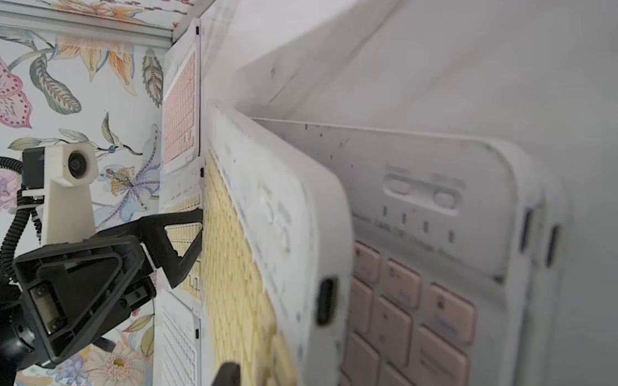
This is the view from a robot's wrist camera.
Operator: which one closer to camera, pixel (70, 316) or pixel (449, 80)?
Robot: pixel (449, 80)
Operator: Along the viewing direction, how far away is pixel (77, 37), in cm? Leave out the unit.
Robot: 61.4
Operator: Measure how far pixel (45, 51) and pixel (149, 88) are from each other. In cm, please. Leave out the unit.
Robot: 18.1
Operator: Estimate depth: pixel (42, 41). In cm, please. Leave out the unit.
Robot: 59.1
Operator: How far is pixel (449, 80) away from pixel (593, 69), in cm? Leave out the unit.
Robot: 3.5
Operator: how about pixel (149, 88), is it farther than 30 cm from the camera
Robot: yes
